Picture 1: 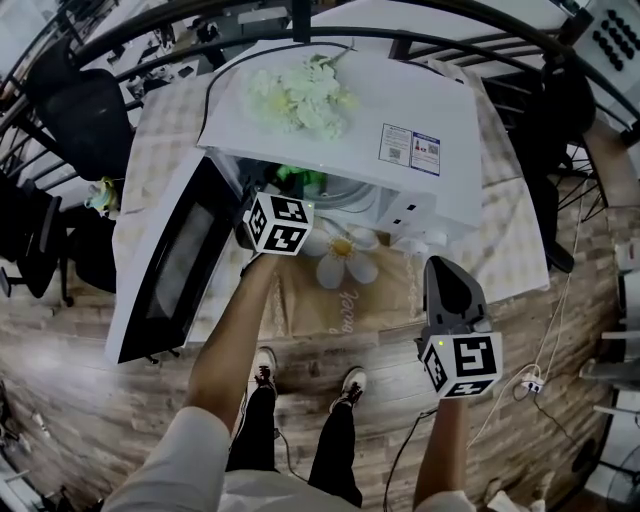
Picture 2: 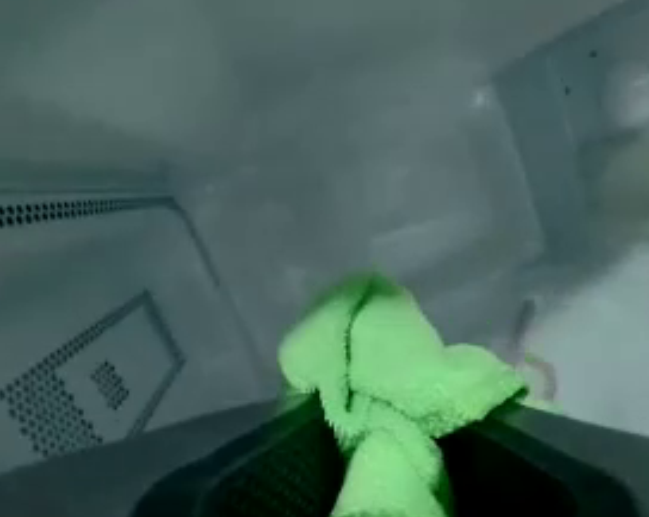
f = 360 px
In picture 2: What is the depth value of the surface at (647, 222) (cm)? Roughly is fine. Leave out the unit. 18
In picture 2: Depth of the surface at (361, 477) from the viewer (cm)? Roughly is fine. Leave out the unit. 9
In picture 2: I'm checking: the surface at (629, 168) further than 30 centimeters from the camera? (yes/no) no
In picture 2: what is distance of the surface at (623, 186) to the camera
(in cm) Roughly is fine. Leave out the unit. 19
